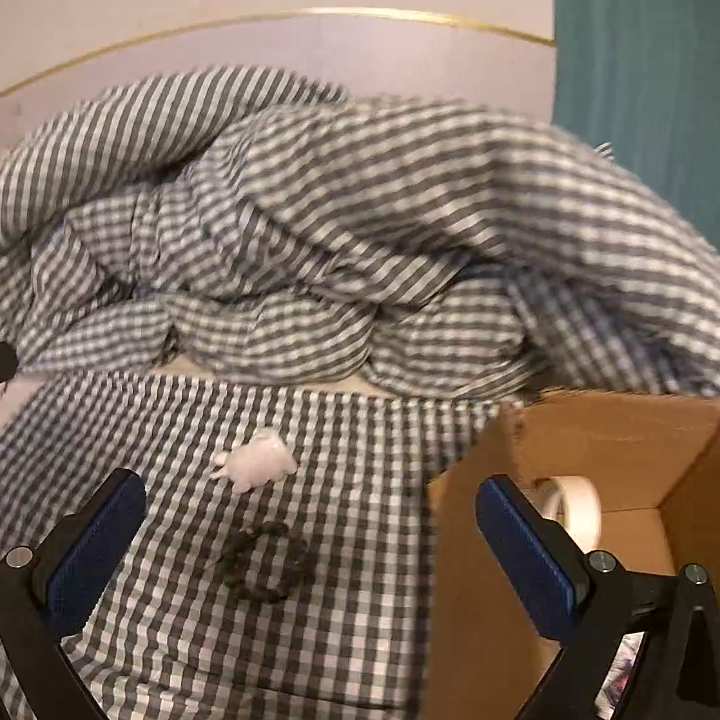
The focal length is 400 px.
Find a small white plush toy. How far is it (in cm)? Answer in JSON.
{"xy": [256, 462], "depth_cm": 35.7}
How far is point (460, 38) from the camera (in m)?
0.824
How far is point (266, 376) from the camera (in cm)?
46.6
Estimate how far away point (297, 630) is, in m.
0.255
